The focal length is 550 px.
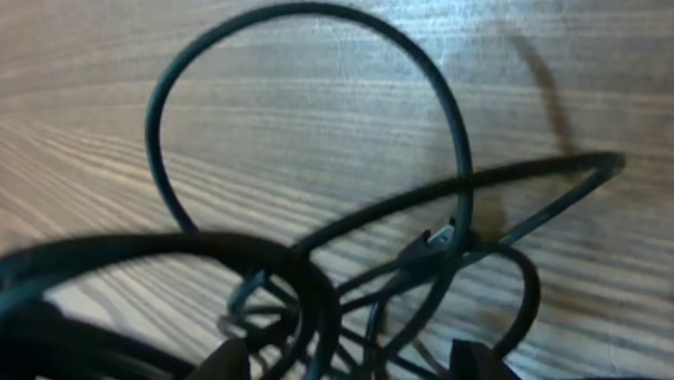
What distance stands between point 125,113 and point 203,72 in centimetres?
9.1

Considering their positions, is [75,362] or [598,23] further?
[598,23]

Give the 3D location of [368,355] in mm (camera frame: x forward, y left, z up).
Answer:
(205, -12, -60)

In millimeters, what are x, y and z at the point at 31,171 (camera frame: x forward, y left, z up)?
(470, 256, 16)

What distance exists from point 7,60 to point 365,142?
1.350ft

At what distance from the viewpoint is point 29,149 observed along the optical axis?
0.465 metres

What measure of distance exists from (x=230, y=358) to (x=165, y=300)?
265mm

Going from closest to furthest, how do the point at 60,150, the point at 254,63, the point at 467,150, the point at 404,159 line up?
the point at 467,150, the point at 404,159, the point at 254,63, the point at 60,150

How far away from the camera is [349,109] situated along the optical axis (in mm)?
204

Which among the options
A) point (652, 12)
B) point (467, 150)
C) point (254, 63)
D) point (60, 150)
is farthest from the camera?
point (60, 150)

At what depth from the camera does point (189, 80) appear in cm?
27.7

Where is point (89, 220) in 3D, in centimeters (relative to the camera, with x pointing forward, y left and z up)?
(39.8, 17.5, -2.1)

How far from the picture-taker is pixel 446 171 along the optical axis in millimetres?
178

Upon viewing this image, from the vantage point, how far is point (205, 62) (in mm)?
265

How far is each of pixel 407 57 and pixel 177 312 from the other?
21.7 centimetres

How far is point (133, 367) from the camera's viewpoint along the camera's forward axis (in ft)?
0.329

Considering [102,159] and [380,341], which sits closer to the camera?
[380,341]

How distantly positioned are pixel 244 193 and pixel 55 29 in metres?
0.233

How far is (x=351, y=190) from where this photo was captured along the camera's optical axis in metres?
0.210

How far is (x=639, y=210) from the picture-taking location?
0.139m

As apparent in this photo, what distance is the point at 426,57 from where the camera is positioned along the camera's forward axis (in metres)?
0.176
